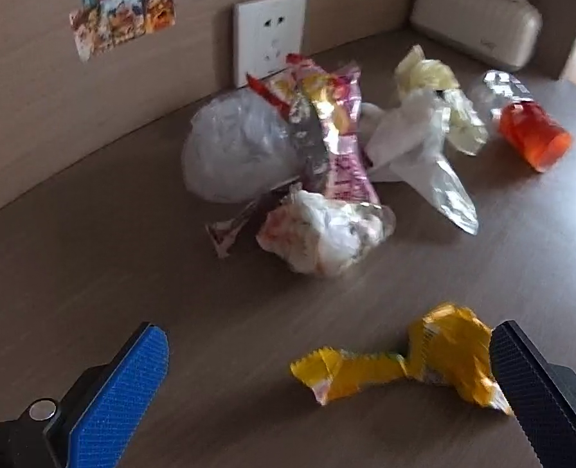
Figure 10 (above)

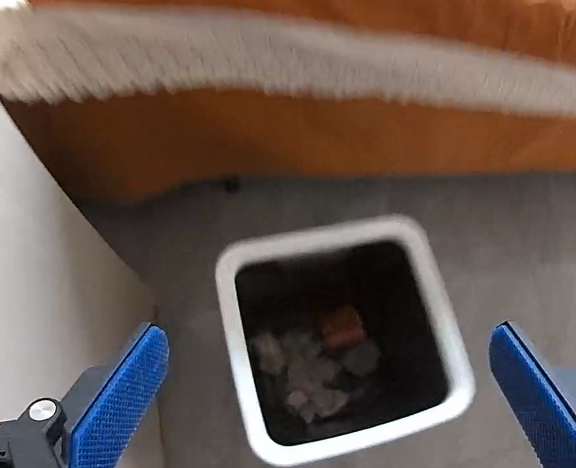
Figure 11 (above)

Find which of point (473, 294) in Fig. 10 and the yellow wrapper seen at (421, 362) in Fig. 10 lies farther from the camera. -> point (473, 294) in Fig. 10
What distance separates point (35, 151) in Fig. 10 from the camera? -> 25.5 centimeters
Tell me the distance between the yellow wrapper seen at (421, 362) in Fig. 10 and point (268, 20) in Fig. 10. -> 31.1 centimeters
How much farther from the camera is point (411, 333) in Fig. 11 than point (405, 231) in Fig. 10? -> 16.2 centimeters
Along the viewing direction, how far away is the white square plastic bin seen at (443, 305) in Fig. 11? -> 35.5 centimeters
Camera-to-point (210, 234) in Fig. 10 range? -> 23.5 centimeters
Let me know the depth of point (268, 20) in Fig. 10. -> 32.8 centimeters
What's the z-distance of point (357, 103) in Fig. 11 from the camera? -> 41.2 centimeters
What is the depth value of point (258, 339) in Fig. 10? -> 20.4 centimeters
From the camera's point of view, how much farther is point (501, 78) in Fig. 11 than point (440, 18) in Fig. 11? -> 6.0 centimeters
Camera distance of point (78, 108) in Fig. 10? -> 26.3 centimeters
